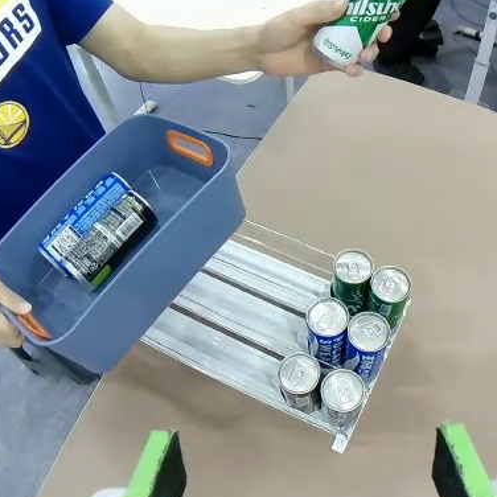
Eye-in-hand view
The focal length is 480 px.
[request] Suppose the picture is shown in a mirror. Does the blue can at (x=327, y=317) then appear on the left?
[1] no
[2] yes
[reply] [2] yes
[request] Sweeping the dark can at (x=300, y=369) away from the green can at (x=391, y=283) means moving it which way in the image, left or right?
[1] left
[2] right
[reply] [1] left
[request] Seen from the camera, does reaching the dark can at (x=300, y=369) from its right put the hand between the green can at (x=391, y=283) and the dark can at (x=300, y=369)?
[1] no
[2] yes
[reply] [2] yes
[request] Turn the image upside down: which of the dark can at (x=300, y=369) or the green can at (x=391, y=283) would now appear higher?
[1] the green can
[2] the dark can
[reply] [2] the dark can
